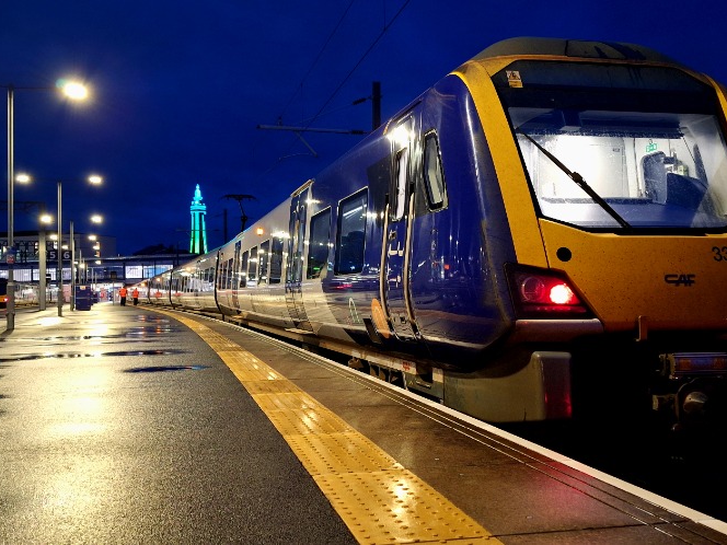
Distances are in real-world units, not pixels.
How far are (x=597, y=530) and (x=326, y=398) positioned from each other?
3.79 meters

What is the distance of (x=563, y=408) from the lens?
4.57m

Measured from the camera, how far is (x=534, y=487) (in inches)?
148

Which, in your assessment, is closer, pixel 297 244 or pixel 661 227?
pixel 661 227

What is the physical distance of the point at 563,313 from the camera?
4.58 meters

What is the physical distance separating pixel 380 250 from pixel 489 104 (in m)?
2.11

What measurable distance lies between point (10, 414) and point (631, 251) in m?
5.00

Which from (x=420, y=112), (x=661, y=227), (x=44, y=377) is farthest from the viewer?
(x=44, y=377)

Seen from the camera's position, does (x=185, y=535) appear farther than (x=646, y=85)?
No

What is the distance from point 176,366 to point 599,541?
775cm

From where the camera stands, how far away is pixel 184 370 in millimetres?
9412

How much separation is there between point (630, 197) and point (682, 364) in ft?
4.06

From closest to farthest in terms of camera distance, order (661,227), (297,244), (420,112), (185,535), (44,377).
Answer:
(185,535) < (661,227) < (420,112) < (44,377) < (297,244)

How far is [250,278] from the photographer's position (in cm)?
1786

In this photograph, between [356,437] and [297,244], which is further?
[297,244]

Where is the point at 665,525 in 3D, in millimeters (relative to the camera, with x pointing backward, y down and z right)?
(-3134, 1053, 1254)

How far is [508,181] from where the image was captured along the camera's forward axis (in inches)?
193

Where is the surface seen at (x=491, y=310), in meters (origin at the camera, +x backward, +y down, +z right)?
(-4.77, 0.24, 0.80)

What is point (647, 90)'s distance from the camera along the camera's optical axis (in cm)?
546

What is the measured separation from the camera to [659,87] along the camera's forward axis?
5.50 metres

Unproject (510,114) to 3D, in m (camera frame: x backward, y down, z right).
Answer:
(-5.23, -1.09, 1.02)

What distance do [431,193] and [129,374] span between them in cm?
501

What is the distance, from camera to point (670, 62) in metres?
5.71
